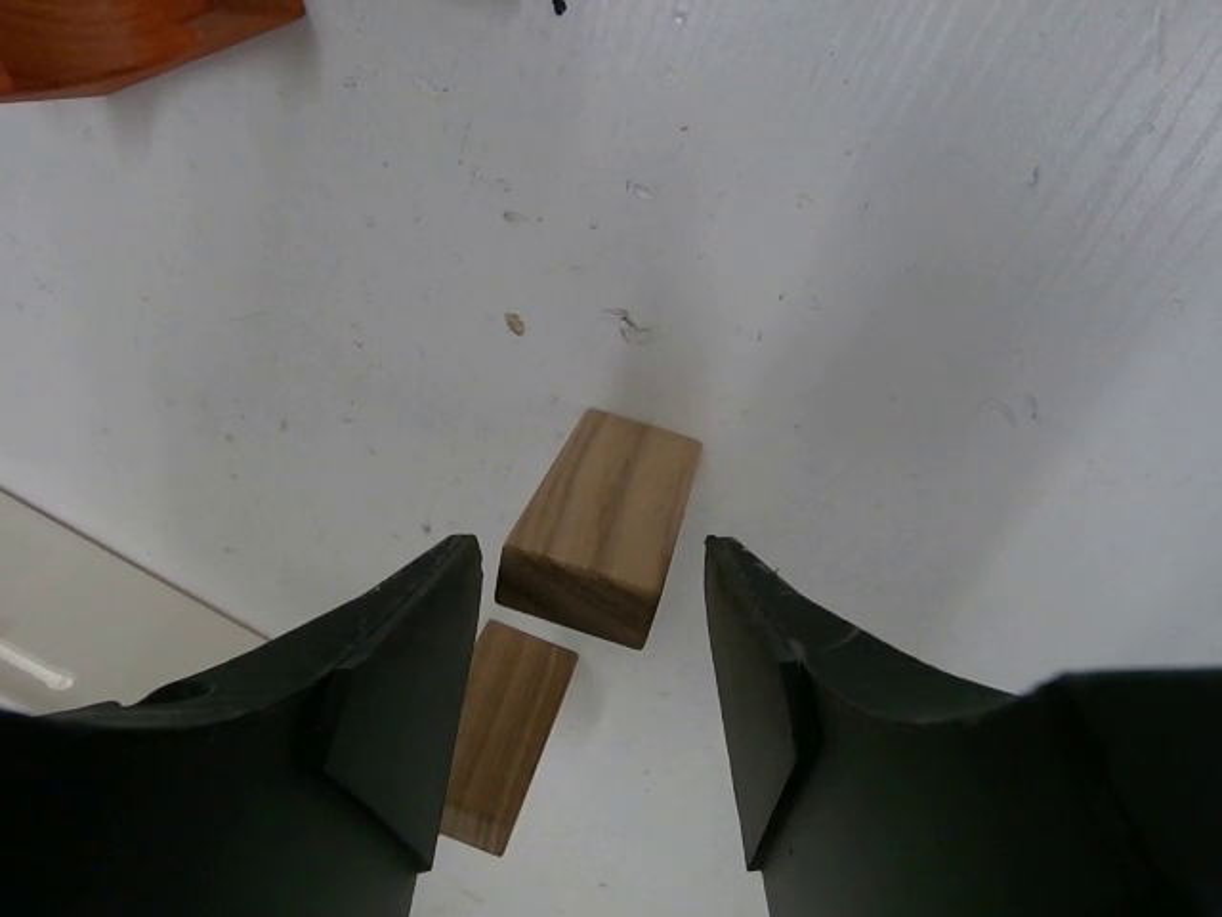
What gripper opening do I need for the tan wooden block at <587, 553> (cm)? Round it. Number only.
3
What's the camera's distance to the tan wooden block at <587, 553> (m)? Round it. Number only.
0.14
